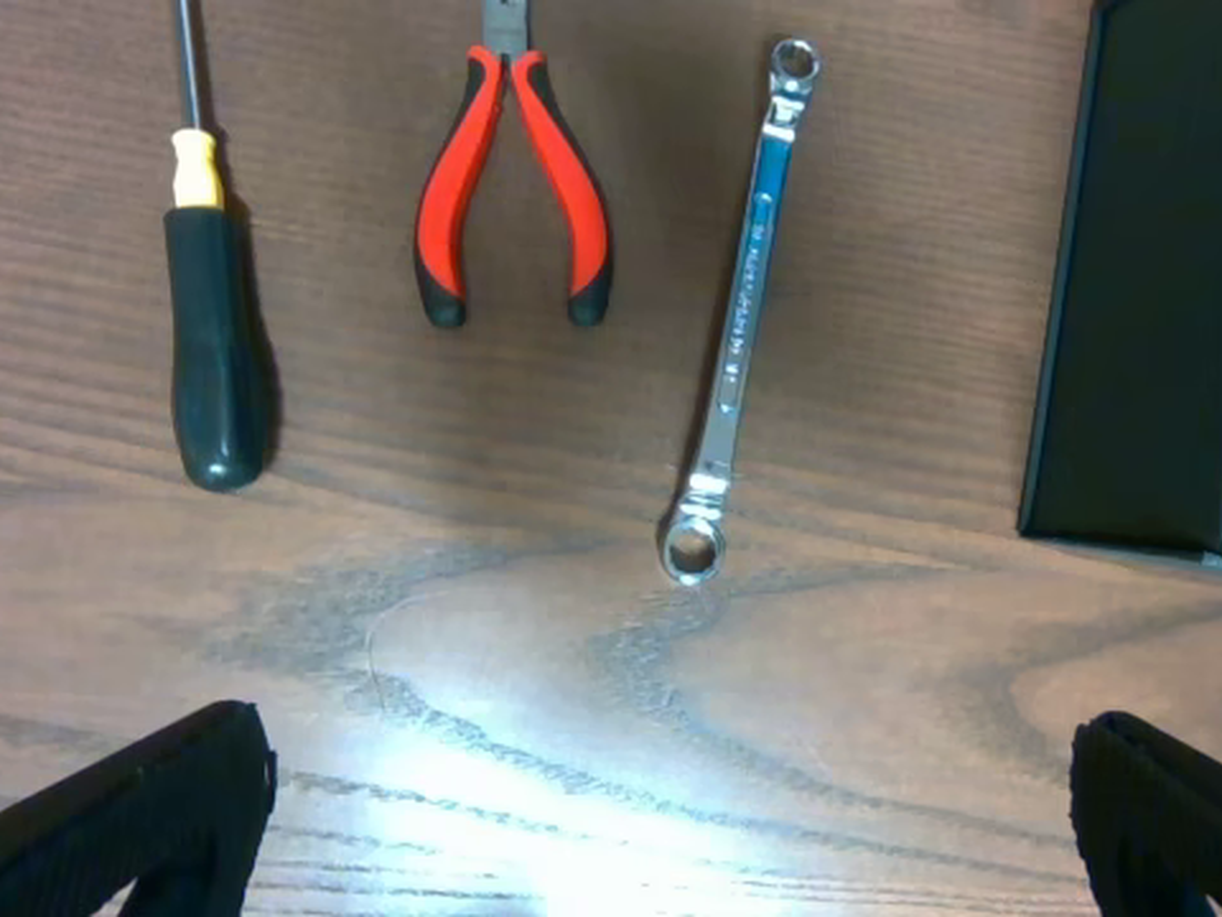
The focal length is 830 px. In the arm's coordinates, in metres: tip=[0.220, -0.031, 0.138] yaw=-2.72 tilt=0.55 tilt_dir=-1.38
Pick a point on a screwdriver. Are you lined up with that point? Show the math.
Screwdriver: at (220, 345)
Where the gripper would land: (601, 613)
Gap right in the picture ≈ -0.102 m
Gap up in the picture ≈ 0.072 m
Picture right, in the arm's axes = (cos(yaw), sin(yaw)) = (cos(-2.72), sin(-2.72)) = (-0.912, -0.409)
Picture up, in the arm's axes = (-sin(yaw), cos(yaw)) = (0.409, -0.912)
Move = gap right × picture right + gap up × picture up = -0.102 × (-0.912, -0.409) + 0.072 × (0.409, -0.912) = (0.122, -0.024) m
Goal = tip + move = (0.220, -0.031) + (0.122, -0.024) = (0.342, -0.055) m
Distance to move = √(0.122² + (-0.024)²) = 0.124 m
Lined up (within 0.02 m)? 0.124 ≥ 0.02, so no
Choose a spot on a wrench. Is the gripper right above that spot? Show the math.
Wrench: at (688, 538)
Where the gripper would land: (601, 613)
Gap right in the picture ≈ 0.025 m
Gap up in the picture ≈ 0.023 m
Picture right, in the arm's axes = (cos(yaw), sin(yaw)) = (cos(-2.72), sin(-2.72)) = (-0.912, -0.409)
Picture up, in the arm's axes = (-sin(yaw), cos(yaw)) = (0.409, -0.912)
Move = gap right × picture right + gap up × picture up = 0.025 × (-0.912, -0.409) + 0.023 × (0.409, -0.912) = (-0.013, -0.031) m
Goal = tip + move = (0.220, -0.031) + (-0.013, -0.031) = (0.207, -0.062) m
Distance to move = √((-0.013)² + (-0.031)²) = 0.034 m
Lined up (within 0.02 m)? 0.034 ≥ 0.02, so no
